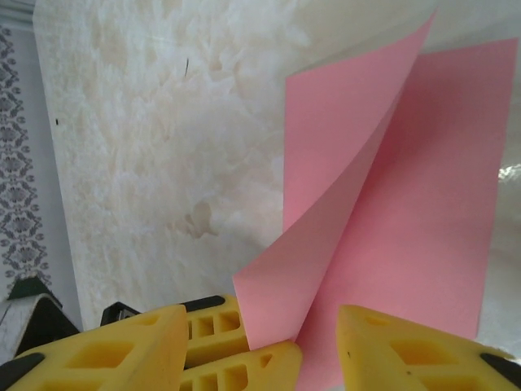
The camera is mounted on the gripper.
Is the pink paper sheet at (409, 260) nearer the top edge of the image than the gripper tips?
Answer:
yes
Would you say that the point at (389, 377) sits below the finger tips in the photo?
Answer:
yes
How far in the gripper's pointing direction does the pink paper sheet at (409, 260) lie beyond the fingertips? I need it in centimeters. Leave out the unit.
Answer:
3.5
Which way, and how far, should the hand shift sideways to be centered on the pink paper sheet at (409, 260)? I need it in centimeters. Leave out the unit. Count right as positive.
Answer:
5.9
